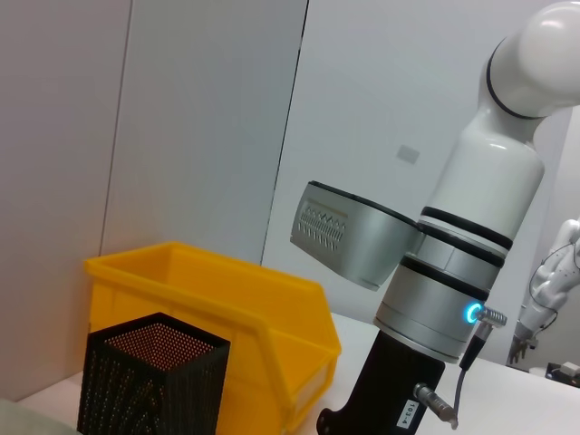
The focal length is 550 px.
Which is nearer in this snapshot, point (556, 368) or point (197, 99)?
point (197, 99)

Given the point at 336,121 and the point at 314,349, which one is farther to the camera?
the point at 336,121

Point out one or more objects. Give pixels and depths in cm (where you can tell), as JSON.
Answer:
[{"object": "black mesh pen holder", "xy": [149, 380]}, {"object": "yellow trash can", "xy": [226, 308], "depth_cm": 45.1}]

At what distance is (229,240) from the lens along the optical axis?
78.9 centimetres

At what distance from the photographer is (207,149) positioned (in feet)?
2.20

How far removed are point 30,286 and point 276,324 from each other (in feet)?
0.79

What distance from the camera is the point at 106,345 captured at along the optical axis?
369mm

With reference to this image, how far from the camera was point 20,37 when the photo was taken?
0.40m

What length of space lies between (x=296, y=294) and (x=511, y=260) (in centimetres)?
39.0

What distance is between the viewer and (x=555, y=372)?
2.33 m

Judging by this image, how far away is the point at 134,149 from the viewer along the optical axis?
1.787ft

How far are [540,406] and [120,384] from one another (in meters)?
0.53

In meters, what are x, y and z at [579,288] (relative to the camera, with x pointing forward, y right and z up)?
(2.431, 1.287, -0.300)

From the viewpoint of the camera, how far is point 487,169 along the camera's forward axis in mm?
345

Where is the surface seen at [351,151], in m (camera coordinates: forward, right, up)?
(0.851, 0.103, 0.105)

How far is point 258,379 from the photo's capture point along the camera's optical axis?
1.489ft

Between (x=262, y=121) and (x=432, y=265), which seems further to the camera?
(x=262, y=121)

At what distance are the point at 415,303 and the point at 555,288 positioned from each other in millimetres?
1790
